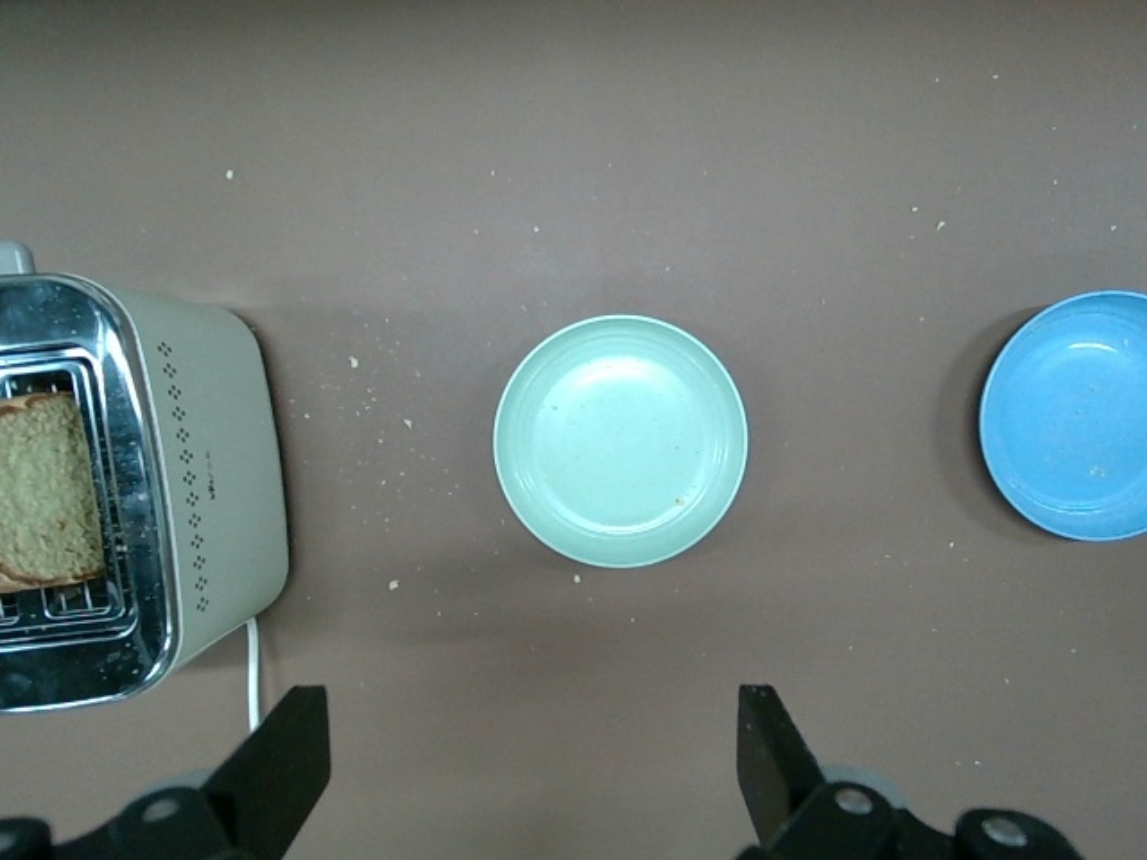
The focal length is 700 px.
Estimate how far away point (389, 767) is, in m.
0.58
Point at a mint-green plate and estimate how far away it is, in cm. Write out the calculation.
Pixel: (620, 441)
Edges: (493, 442), (748, 442)
Span in pixels = 748 - 493 = 255 px
Physical span: about 19.9 cm
Distance from the camera = focal length * physical span / span in pixels = 700 * 19.9 / 255 = 54.6 cm
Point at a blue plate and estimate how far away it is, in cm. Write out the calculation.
Pixel: (1070, 414)
Edges: (1061, 301), (1061, 536)
Span in pixels = 536 - 301 = 235 px
Physical span: about 18.7 cm
Distance from the camera = focal length * physical span / span in pixels = 700 * 18.7 / 235 = 55.7 cm
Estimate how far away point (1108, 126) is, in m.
0.55
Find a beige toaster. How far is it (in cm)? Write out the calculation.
Pixel: (199, 486)
Edges: (145, 296), (145, 690)
Span in pixels = 690 - 296 = 394 px
Physical span: about 23.2 cm
Distance from the camera = focal length * physical span / span in pixels = 700 * 23.2 / 394 = 41.2 cm
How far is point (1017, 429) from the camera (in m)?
0.56
